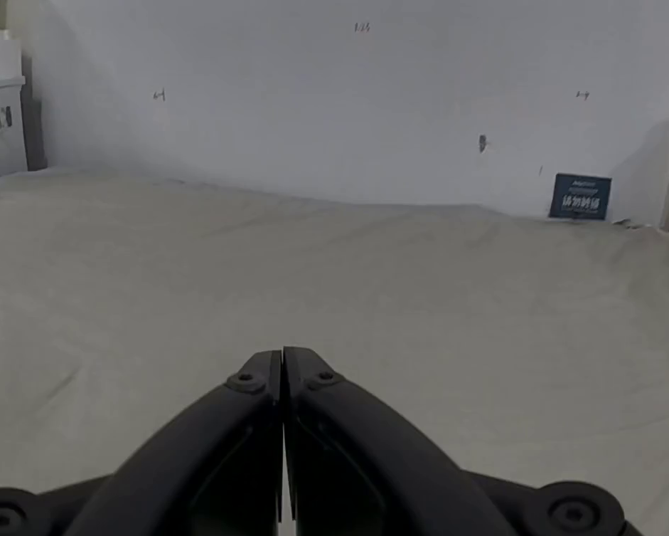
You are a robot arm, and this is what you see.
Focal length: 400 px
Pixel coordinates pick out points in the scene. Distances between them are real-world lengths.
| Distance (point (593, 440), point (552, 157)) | 82.1 centimeters |
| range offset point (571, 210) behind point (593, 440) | 64.6 centimeters |
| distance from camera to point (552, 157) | 96.4 centimeters |
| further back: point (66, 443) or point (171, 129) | point (171, 129) |
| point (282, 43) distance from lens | 96.8 centimeters |
